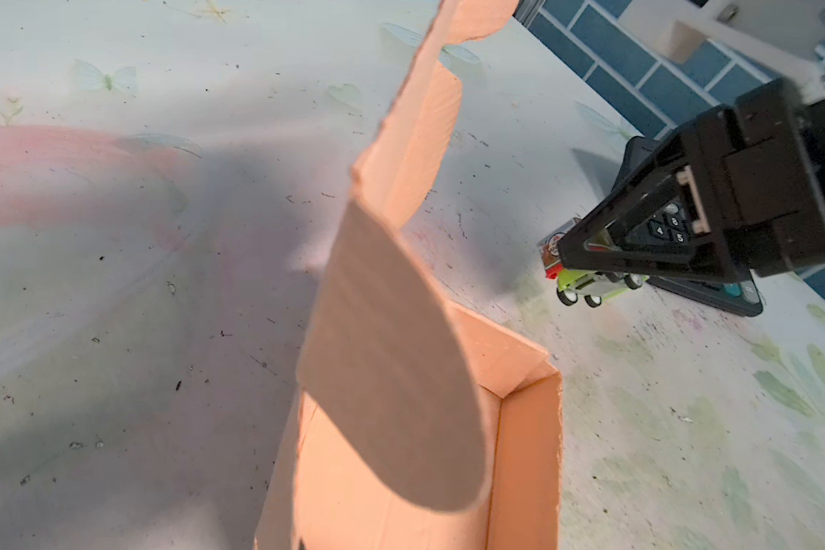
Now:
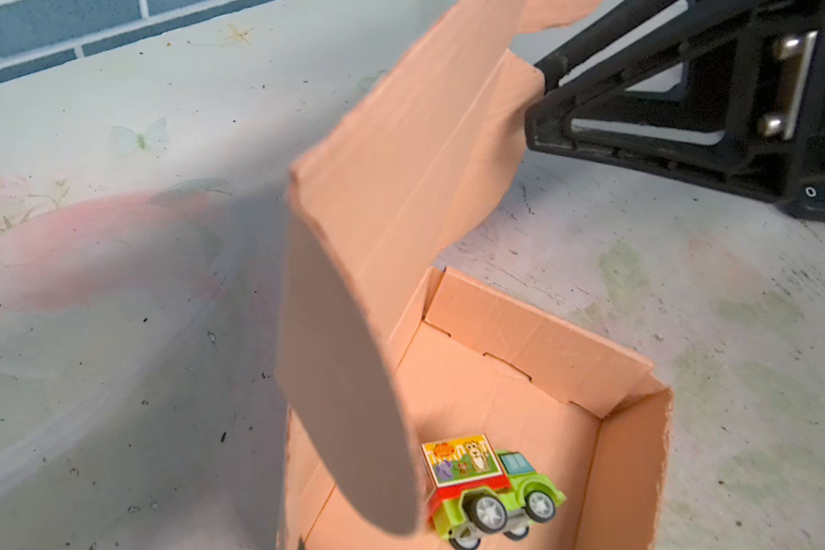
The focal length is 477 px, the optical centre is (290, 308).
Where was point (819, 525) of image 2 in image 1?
[657, 517]
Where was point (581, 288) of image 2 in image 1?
[501, 306]
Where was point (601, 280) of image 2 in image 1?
[516, 303]
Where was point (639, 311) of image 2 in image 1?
[542, 334]
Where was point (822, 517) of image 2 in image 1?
[659, 511]
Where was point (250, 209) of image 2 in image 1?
[217, 175]
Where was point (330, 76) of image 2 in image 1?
[301, 75]
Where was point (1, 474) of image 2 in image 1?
out of view
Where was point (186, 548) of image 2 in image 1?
[132, 490]
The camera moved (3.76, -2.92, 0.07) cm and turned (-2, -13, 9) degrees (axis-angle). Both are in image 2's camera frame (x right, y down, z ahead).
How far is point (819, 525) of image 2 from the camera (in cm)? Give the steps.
In image 1: (657, 517)
Lens distortion: small, but non-square pixels can throw off triangulation
Estimated depth: about 22.1 cm
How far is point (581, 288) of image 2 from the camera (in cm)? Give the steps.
In image 1: (501, 306)
Lens distortion: small
Corrected for the turn = (501, 306) rotated by (2, 13, -9) degrees = (643, 241)
Disparity in x = 643 - 581 = 62 px
Pixels from centre = 643 - 290 = 353 px
Depth = (focal length * move right - pixels from centre * move ahead) / disparity = (477 * 3.76 - 353 * 0.07) / 62 = (1793.52 - 24.71) / 62 = 1768.81 / 62 = 28.5 cm
